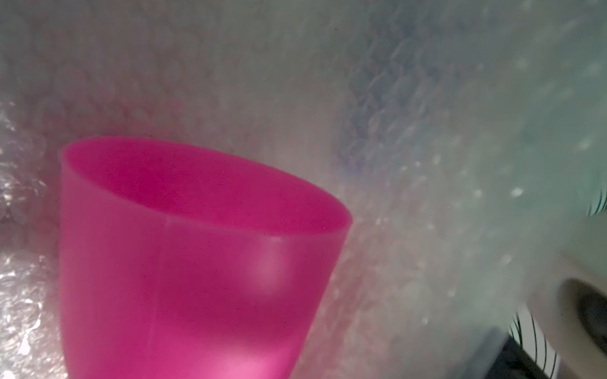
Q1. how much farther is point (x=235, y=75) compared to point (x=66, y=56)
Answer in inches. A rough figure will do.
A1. 2 inches

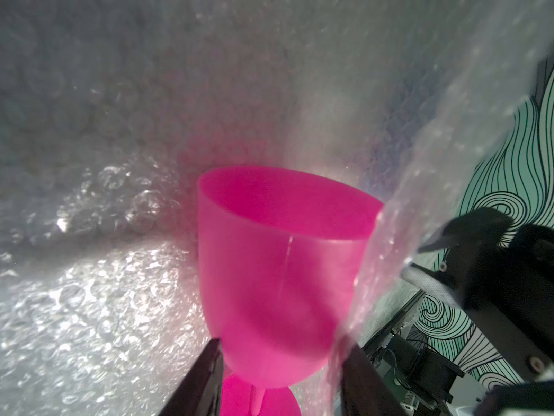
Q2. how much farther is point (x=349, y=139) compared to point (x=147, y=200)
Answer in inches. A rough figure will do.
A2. 3 inches

